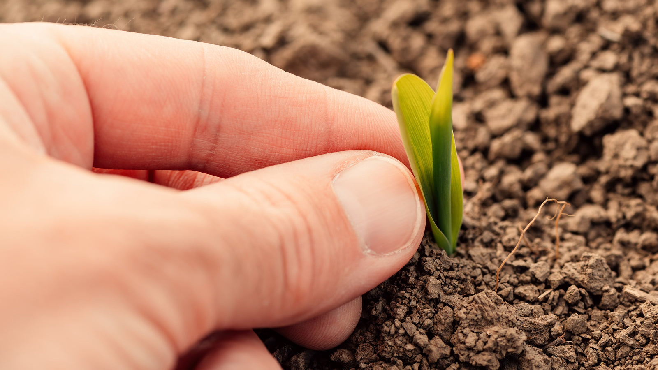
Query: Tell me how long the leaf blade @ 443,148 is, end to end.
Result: ~3.3 cm
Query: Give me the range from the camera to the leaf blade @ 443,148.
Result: ~10.1 cm
